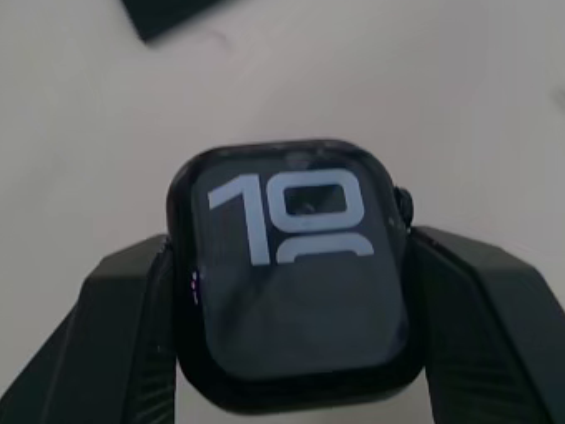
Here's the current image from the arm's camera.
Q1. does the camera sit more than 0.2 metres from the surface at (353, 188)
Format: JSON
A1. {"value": false}

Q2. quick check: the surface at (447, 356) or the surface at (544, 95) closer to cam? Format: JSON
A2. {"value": "surface at (447, 356)"}

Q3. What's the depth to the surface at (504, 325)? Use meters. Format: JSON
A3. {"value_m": 0.070}

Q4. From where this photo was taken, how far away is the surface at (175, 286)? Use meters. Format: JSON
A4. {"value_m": 0.092}

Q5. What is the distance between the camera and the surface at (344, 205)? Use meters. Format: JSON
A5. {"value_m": 0.097}

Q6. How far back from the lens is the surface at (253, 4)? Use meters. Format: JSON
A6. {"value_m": 0.181}

